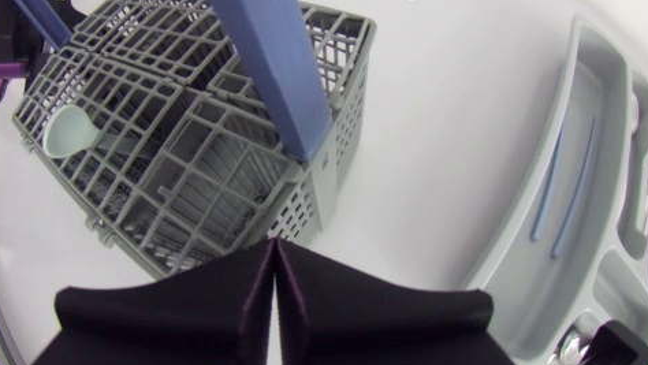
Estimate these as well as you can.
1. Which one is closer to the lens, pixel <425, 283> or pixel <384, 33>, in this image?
Pixel <425, 283>.
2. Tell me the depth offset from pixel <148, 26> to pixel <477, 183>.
82 mm.
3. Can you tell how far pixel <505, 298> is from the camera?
192 mm.
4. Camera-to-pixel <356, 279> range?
66 mm.
